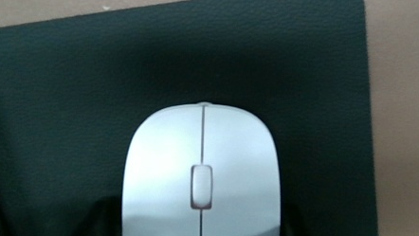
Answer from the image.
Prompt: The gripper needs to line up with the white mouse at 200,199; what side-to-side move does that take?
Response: 4 millimeters to the right

